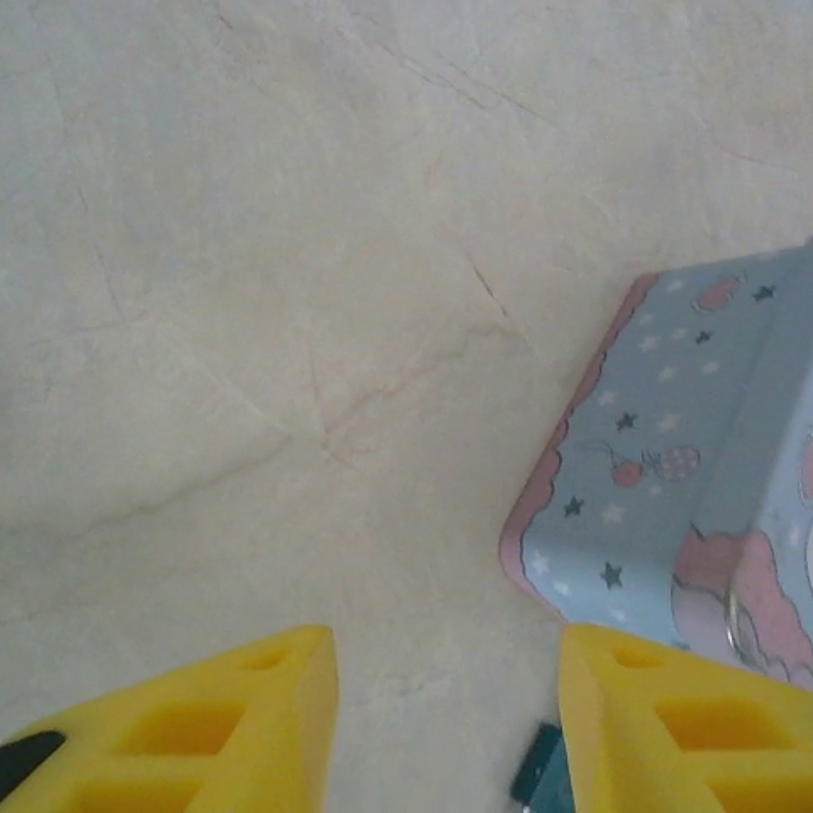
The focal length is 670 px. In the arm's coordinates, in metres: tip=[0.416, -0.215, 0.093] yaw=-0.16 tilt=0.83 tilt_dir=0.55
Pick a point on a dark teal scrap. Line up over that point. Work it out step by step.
Dark teal scrap: pixel (537, 771)
Where the gripper would land: (237, 577)
Error right in the image ≈ 0.091 m
Error up in the image ≈ -0.069 m
Image right, in the arm's axes = (cos(yaw), sin(yaw)) = (cos(-0.16), sin(-0.16)) = (0.987, -0.159)
Image up, in the arm's axes = (-sin(yaw), cos(yaw)) = (0.159, 0.987)
Move = error right × image right + error up × image up = 0.091 × (0.987, -0.159) + (-0.069) × (0.159, 0.987) = (0.079, -0.083) m
Target = tip + move = (0.416, -0.215) + (0.079, -0.083) = (0.495, -0.298) m
Length of the move = √(0.079² + (-0.083)²) = 0.115 m
Lined up already (within 0.02 m)? 0.115 ≥ 0.02, so no
